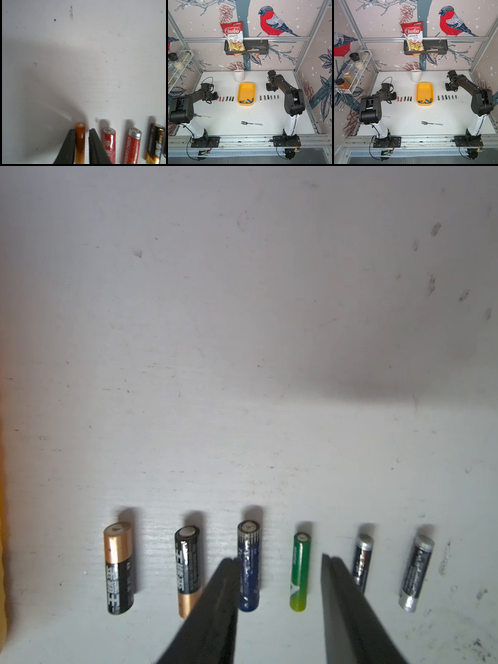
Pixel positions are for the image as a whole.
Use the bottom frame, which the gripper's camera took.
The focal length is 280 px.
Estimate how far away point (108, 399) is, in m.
0.15
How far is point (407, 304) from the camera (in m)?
0.14
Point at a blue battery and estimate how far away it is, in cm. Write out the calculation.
Position in the image: (250, 571)
Edge pixels: (249, 520), (249, 612)
Size in the image = 612 - 520 = 92 px
Physical size ~ 5.1 cm
Depth = focal length * physical size / size in the image = 280 * 5.1 / 92 = 15.5 cm
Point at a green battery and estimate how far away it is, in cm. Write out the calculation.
Position in the image: (299, 571)
Edge pixels: (297, 612), (303, 531)
Size in the image = sqrt((303 - 297)**2 + (612 - 531)**2) = 81 px
Physical size ~ 4.6 cm
Depth = focal length * physical size / size in the image = 280 * 4.6 / 81 = 15.9 cm
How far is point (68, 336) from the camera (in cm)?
14.9
